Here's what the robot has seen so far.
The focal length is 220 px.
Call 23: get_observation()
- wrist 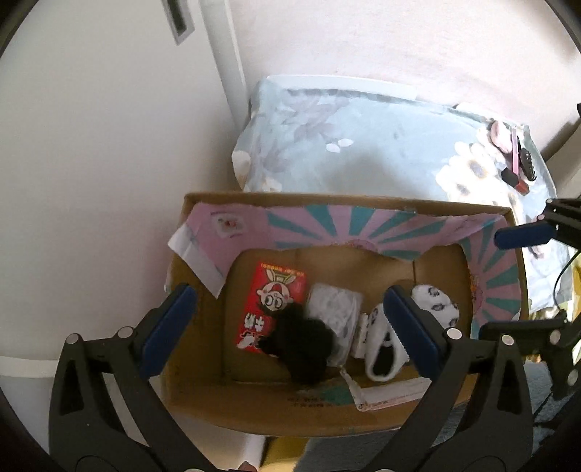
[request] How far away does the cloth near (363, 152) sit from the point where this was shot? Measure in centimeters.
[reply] It's roughly 26.7 centimetres from the lens.
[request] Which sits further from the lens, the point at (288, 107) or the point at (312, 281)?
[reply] The point at (288, 107), by depth.
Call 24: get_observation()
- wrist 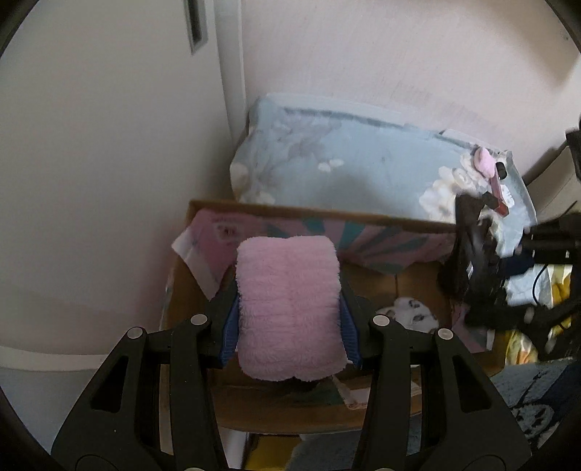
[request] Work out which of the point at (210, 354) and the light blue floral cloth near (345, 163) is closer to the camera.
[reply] The closer one is the point at (210, 354).
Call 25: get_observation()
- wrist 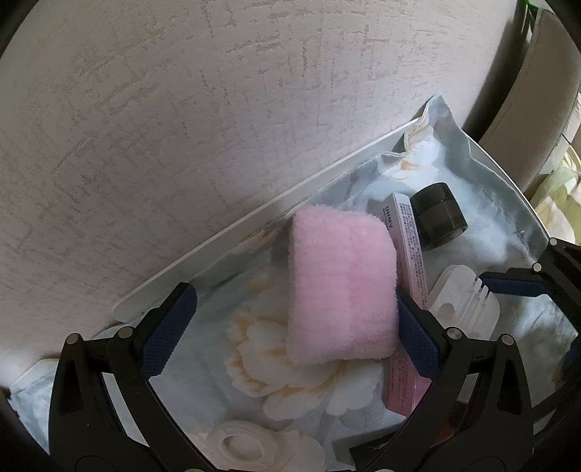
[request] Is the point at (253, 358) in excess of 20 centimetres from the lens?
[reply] Nope
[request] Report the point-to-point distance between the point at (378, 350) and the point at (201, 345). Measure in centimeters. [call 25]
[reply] Roughly 9.6 centimetres.
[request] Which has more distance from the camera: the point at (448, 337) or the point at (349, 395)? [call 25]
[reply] The point at (349, 395) is further.
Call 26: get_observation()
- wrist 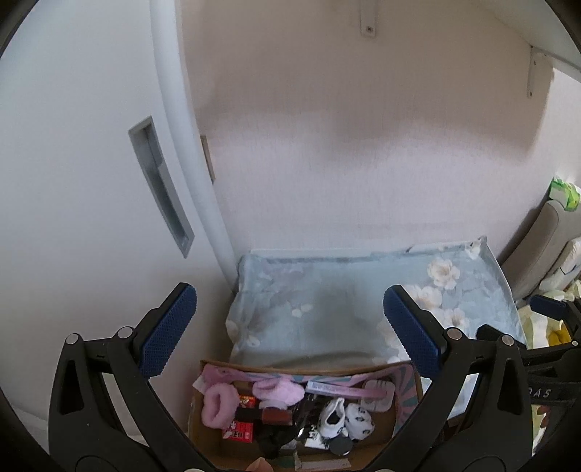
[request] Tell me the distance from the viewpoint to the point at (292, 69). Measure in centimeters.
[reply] 25.4 centimetres.
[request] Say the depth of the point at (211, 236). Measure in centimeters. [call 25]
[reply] Maybe 10.0 centimetres.
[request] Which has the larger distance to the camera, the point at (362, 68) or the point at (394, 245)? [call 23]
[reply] I'd go with the point at (362, 68).
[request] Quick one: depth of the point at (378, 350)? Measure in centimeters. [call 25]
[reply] Close to 9.0 centimetres.
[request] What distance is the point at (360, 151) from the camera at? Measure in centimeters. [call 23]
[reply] Looks like 26.7 centimetres.
